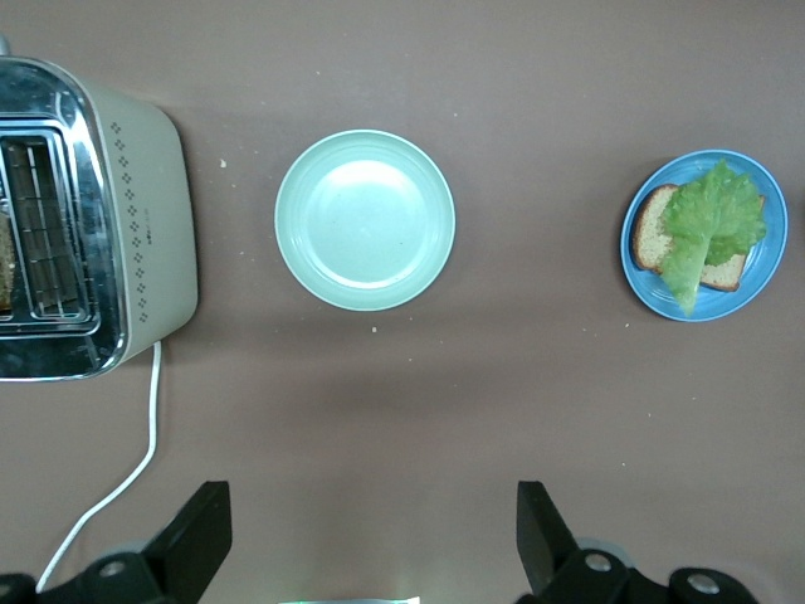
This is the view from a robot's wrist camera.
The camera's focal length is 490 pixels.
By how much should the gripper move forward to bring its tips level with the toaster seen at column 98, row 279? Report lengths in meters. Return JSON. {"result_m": 0.223}
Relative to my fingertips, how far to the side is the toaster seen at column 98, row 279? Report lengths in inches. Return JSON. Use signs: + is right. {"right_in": -9.2}
